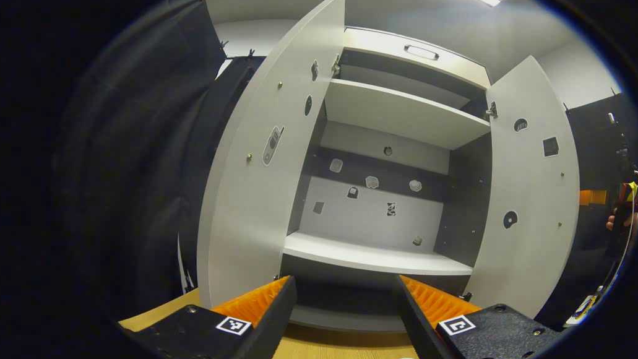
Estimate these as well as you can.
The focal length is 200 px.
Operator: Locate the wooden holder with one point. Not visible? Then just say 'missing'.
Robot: missing
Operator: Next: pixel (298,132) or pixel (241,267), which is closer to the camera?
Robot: Pixel (241,267).
